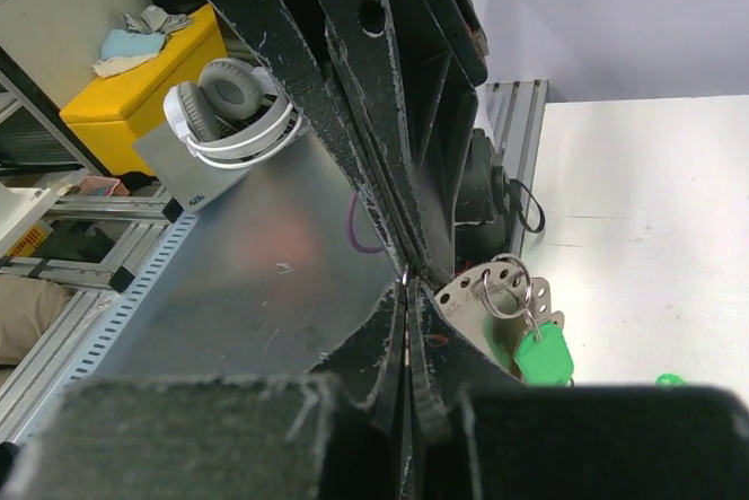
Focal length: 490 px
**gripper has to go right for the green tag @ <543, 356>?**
Yes.

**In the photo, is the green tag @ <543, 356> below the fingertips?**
Yes.

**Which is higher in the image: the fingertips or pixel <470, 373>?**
The fingertips.

